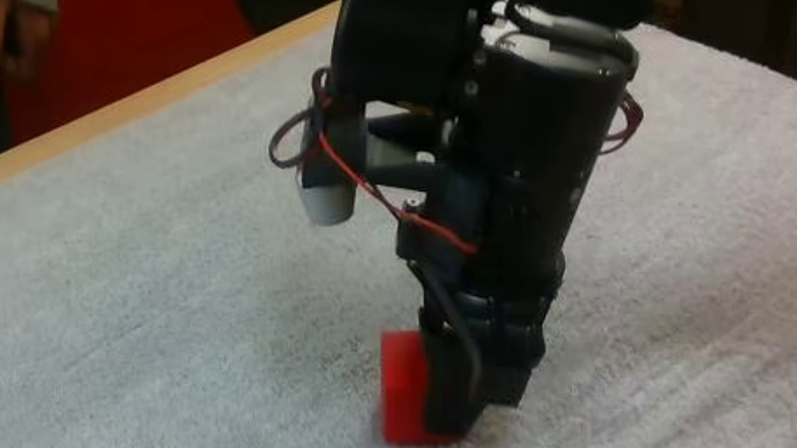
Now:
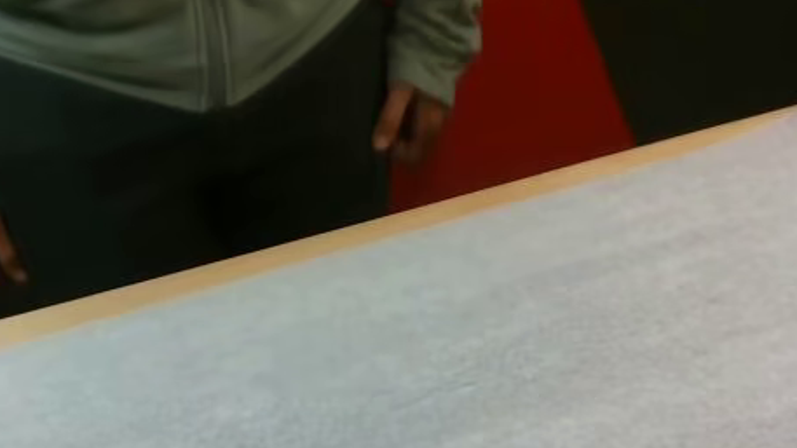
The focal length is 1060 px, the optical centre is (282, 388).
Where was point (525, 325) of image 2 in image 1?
[182, 249]
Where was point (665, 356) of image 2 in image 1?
[323, 259]
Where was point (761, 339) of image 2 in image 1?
hidden
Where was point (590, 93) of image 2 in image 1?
out of view
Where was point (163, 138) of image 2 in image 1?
out of view
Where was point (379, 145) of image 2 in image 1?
out of view
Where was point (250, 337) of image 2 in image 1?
out of view
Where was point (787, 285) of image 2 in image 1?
hidden
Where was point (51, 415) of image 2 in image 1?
out of view
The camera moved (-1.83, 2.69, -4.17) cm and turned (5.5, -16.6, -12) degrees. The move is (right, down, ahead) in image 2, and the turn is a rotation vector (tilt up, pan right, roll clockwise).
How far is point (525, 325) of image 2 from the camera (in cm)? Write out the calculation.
Same point in image 1: (182, 249)
Lens distortion: small
Corrected for the turn = (182, 249) rotated by (-5.5, 16.6, 12) degrees = (511, 365)
Parallax in y = 365 - 325 = 40 px
Pixels from centre = 365 - 388 = -23 px
Depth = (focal length · move down - pixels from centre · move ahead) / parallax = (1060 · 2.69 - (-23) · (-4.17)) / 40 = (2851.4 - 95.91) / 40 = 2755.49 / 40 = 68.9 cm
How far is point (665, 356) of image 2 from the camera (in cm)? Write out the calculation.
Same point in image 1: (323, 259)
Lens distortion: small
Corrected for the turn = (323, 259) rotated by (-5.5, 16.6, 12) degrees = (657, 402)
Parallax in y = 402 - 356 = 46 px
Pixels from centre = 402 - 388 = 14 px
Depth = (focal length · move down - pixels from centre · move ahead) / parallax = (1060 · 2.69 - 14 · (-4.17)) / 46 = (2851.4 - (-58.38)) / 46 = 2909.78 / 46 = 63.3 cm
